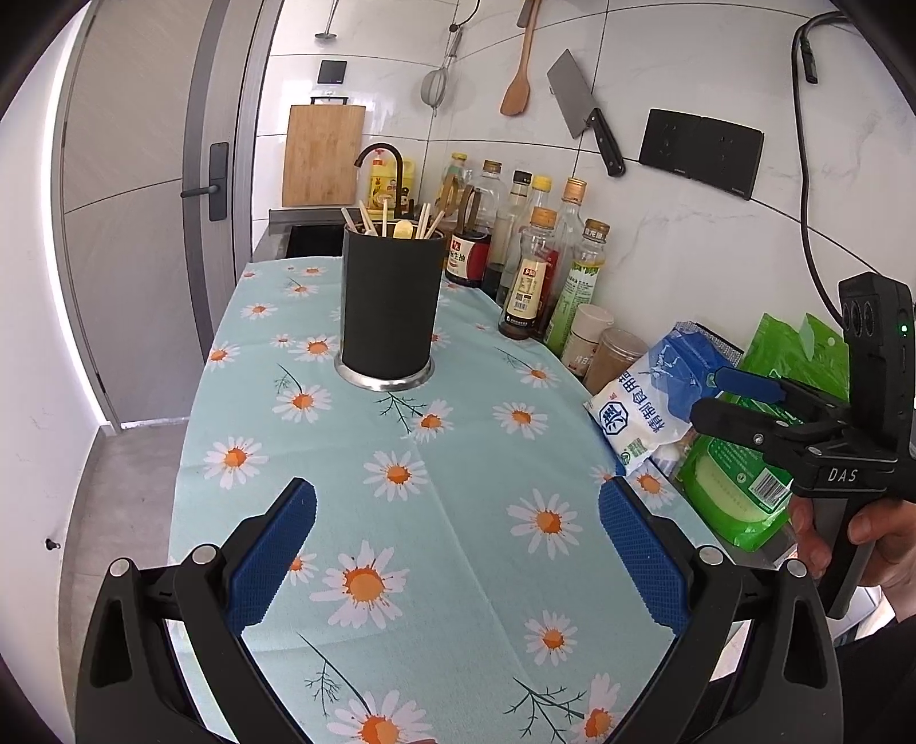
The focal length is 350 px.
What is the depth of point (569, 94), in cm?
43.1
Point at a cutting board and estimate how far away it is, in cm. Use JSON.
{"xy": [322, 135], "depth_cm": 87.6}
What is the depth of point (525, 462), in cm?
33.1
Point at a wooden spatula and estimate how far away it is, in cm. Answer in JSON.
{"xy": [516, 94], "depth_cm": 55.6}
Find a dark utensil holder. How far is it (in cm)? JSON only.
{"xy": [389, 290], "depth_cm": 32.4}
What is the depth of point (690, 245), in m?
0.339
